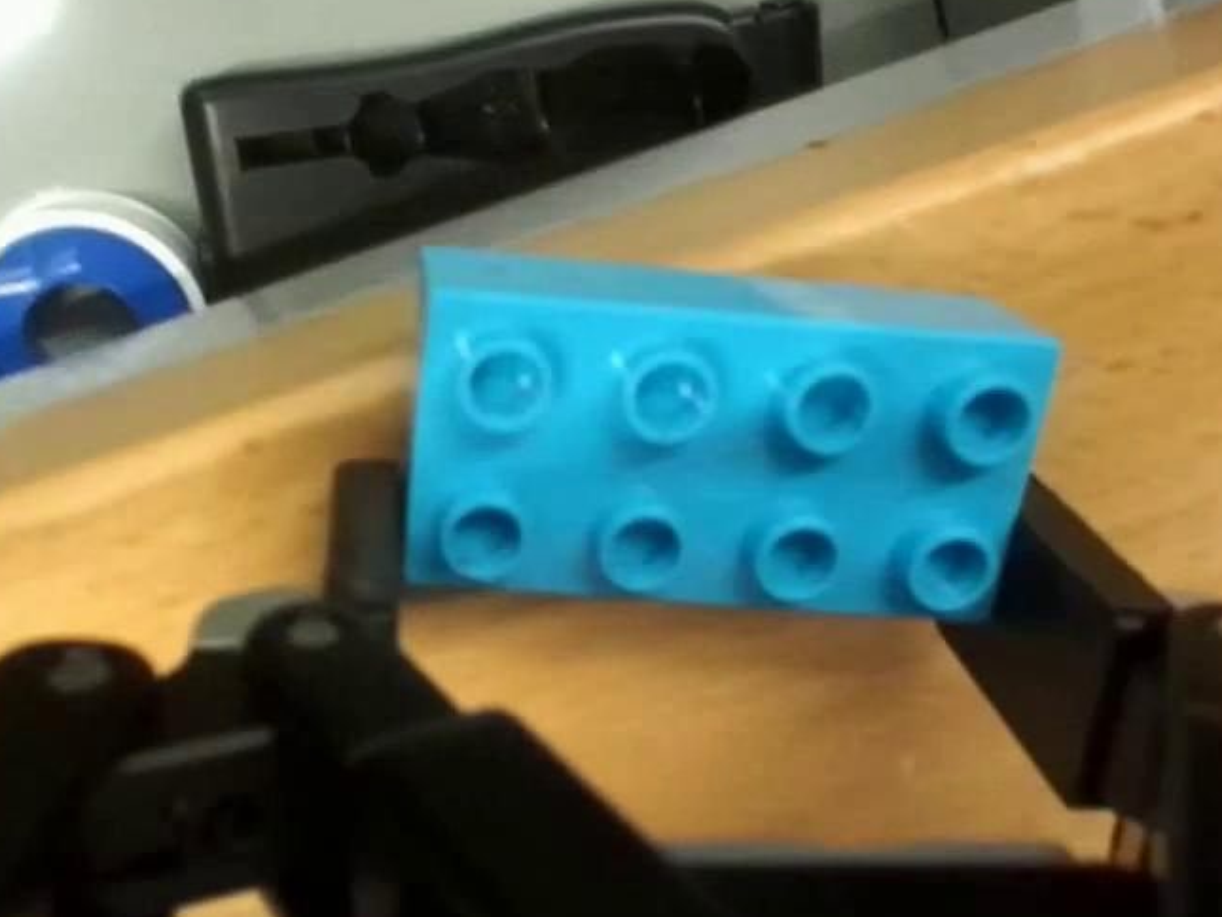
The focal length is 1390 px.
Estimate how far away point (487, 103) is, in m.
0.263
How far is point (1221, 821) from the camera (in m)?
0.090
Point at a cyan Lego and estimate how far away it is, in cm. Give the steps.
Location: (734, 444)
Opposite edges: (413, 417), (1031, 458)
Size in the image = √((1031 − 413)² + (458 − 417)²) = 619 px
Real size ≈ 6.2 cm
Distance from the camera = focal length × real size / size in the image = 1390 × 6.2 / 619 = 13.9 cm
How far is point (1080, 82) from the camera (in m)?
0.169
